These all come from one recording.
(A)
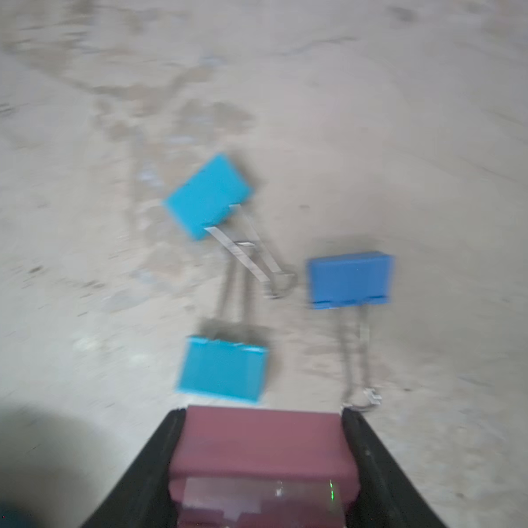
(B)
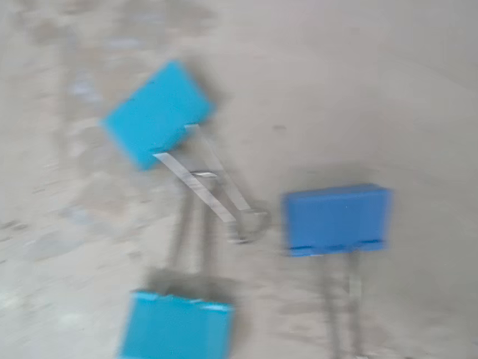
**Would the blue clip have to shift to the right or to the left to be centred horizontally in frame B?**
left

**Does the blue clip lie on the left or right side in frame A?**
right

